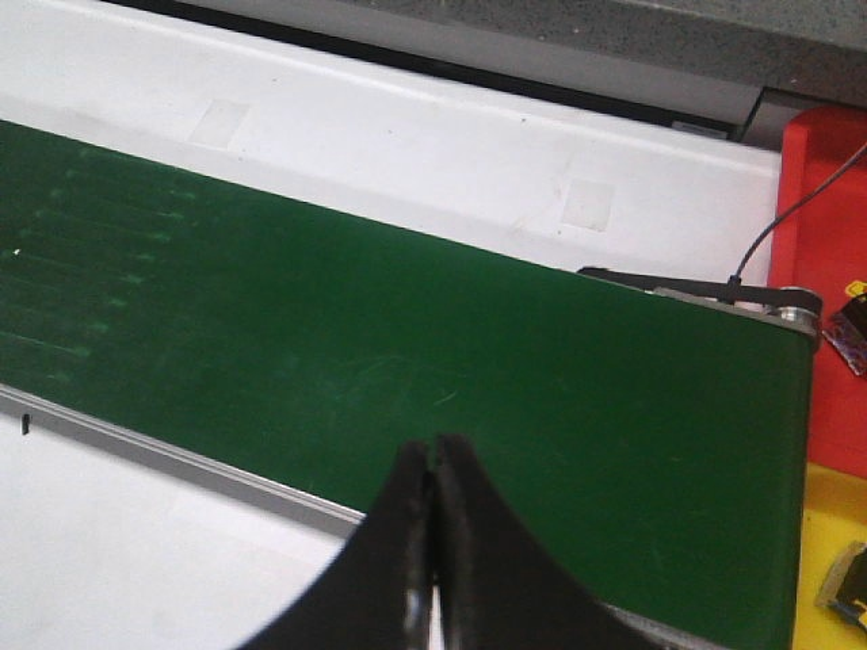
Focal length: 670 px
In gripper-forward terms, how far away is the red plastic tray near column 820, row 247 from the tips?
31.2 cm
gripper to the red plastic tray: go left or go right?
right
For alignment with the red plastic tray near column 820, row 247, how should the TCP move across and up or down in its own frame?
23.9 cm right, 4.0 cm down
